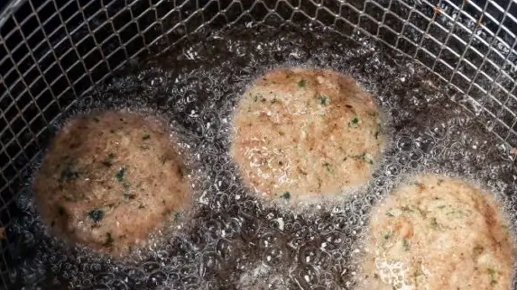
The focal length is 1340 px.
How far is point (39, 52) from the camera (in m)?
0.428
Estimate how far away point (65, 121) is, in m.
0.440
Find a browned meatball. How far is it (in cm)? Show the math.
Position in the image: (112, 181)
Edges: (36, 195), (184, 168)
Size in the image = √((184 - 36)² + (195 - 168)²) = 150 px
True size ≈ 4.8 cm
Depth = focal length × true size / size in the image = 1340 × 4.8 / 150 = 42.9 cm
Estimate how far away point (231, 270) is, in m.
0.429
